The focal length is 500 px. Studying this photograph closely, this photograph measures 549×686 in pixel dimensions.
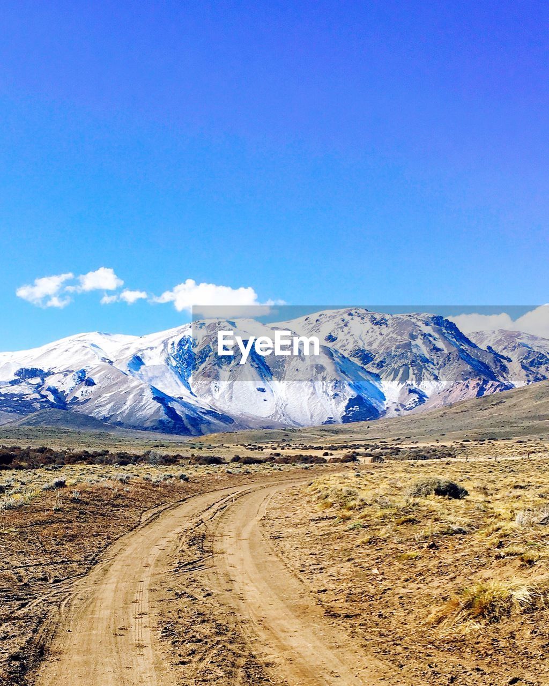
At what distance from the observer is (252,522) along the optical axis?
1964cm

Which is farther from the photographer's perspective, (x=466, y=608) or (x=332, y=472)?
(x=332, y=472)

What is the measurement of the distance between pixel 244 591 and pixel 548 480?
23166 mm

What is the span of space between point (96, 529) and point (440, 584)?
39.0 ft

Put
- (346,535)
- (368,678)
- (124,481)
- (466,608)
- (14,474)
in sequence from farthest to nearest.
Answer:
(14,474)
(124,481)
(346,535)
(466,608)
(368,678)

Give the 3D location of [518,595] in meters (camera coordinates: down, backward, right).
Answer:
(4.14, -8.25, 4.00)

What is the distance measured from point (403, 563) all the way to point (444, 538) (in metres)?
1.70

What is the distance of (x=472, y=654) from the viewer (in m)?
7.27

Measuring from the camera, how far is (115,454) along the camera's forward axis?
60.2 metres

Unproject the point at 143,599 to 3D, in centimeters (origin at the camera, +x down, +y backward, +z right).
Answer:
(527, -1033, -268)

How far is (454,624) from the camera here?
8.28 metres

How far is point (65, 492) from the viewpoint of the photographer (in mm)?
21812

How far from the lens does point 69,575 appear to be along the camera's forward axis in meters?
12.0

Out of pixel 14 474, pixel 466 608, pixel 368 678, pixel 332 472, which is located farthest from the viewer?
pixel 332 472

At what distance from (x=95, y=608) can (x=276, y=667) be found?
4.41 m

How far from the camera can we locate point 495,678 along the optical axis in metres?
6.54

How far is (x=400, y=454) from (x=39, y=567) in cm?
7111

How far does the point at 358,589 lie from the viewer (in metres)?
10.6

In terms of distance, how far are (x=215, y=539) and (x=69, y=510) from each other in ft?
20.3

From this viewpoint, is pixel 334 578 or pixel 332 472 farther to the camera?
pixel 332 472

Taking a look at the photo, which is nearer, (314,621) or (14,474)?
(314,621)

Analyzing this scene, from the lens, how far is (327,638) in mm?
8320

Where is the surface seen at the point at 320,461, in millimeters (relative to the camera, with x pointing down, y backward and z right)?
(17360, -74000, 6731)
